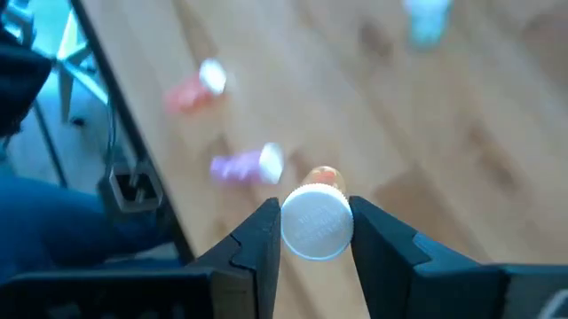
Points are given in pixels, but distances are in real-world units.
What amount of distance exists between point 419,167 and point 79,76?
5.928 feet

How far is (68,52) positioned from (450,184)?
6.185 ft

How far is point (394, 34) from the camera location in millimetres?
218

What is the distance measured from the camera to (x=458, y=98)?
20.0 centimetres

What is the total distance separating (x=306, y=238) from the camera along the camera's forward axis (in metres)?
0.10

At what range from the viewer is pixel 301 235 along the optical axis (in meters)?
0.10

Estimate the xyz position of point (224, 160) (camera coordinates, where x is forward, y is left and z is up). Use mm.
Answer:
(275, 62, -1)

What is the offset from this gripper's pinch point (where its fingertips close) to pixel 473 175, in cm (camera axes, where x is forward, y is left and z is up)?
(8.7, -11.6, 0.8)

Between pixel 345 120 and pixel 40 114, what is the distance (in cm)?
231.7

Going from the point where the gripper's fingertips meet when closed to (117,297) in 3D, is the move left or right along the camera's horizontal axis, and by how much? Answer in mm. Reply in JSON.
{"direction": "left", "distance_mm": 32}

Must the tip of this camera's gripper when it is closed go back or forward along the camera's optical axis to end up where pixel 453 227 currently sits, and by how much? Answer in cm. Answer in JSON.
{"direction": "forward", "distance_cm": 9.1}

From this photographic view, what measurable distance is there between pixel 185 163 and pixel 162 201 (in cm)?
4.6

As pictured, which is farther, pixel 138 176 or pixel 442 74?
pixel 138 176

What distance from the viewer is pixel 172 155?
302mm

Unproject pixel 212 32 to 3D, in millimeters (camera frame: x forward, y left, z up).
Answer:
(285, 77, 127)

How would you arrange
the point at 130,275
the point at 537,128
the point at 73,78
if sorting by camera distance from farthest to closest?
the point at 73,78 → the point at 537,128 → the point at 130,275

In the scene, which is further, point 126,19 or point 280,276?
point 126,19

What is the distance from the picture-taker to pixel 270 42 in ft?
0.85

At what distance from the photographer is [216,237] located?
27.9 centimetres

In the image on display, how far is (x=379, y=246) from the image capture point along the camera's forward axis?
0.08m

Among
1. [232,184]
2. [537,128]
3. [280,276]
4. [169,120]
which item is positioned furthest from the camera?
[169,120]

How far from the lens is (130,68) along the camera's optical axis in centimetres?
33.2

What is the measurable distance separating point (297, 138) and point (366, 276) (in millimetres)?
171

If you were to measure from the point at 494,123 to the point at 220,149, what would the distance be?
0.732ft

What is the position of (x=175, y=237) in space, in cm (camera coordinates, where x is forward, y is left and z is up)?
(29.8, 11.9, -8.1)

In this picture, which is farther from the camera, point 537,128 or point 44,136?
point 44,136

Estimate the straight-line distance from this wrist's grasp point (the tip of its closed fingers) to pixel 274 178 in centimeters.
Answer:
14.5
